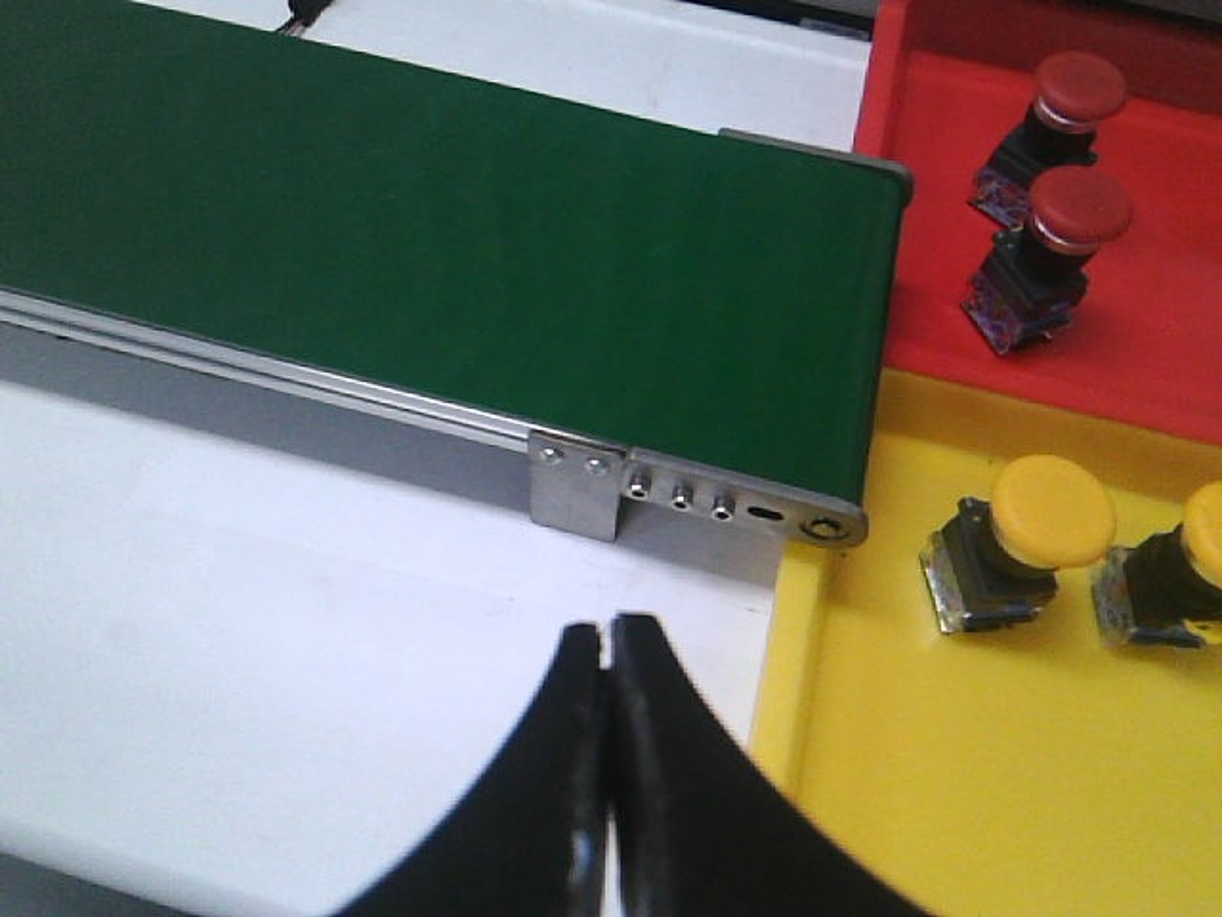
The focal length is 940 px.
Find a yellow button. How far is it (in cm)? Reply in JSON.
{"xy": [1054, 516], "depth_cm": 28.7}
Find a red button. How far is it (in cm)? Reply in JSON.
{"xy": [1079, 85], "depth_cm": 38.5}
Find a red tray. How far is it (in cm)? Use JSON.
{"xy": [951, 65], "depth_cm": 50.1}
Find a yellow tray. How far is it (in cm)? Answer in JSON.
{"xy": [1028, 768], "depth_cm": 32.2}
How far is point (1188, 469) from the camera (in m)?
0.363
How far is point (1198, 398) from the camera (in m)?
0.398
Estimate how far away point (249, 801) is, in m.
0.310
